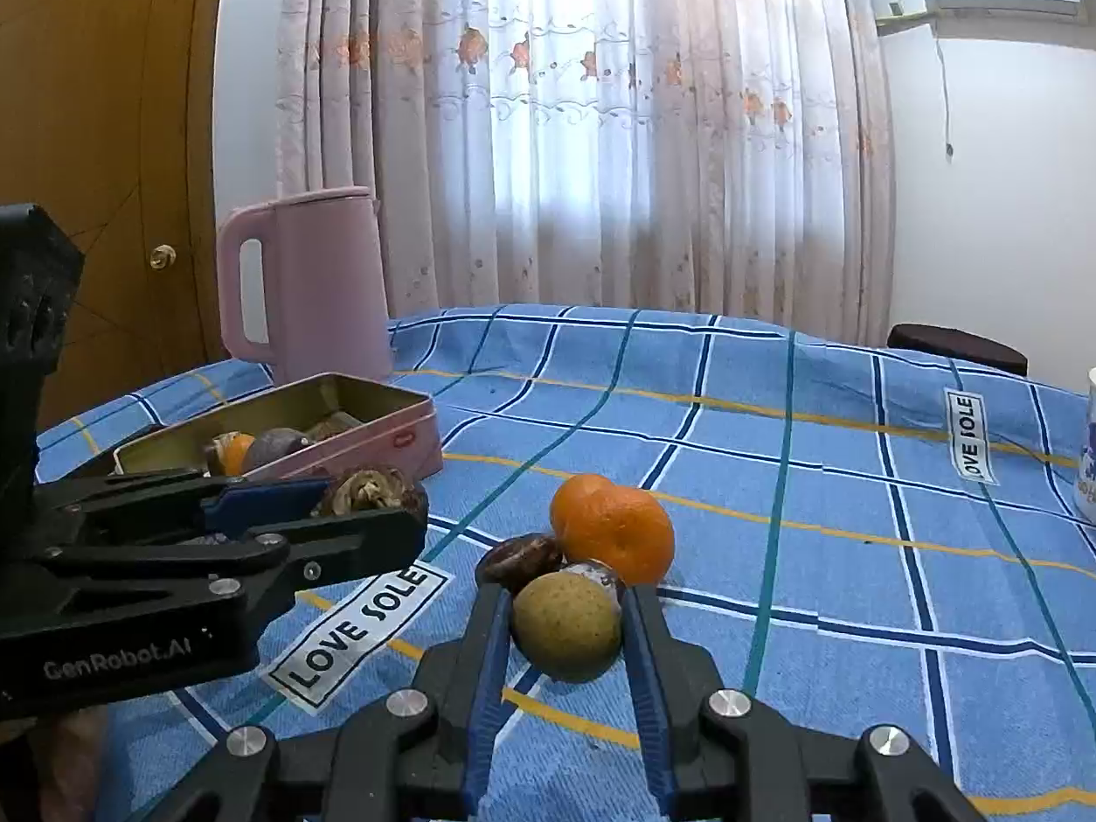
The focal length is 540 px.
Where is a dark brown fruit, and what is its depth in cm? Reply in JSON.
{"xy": [518, 560], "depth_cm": 20.8}
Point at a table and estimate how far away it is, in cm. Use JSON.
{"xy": [905, 560], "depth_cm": 22.9}
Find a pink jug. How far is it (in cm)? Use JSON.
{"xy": [311, 280], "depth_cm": 47.8}
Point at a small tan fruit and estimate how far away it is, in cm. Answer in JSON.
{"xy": [566, 627], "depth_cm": 11.1}
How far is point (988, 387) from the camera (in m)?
0.338
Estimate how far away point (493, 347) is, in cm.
54.3
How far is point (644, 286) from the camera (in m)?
1.481
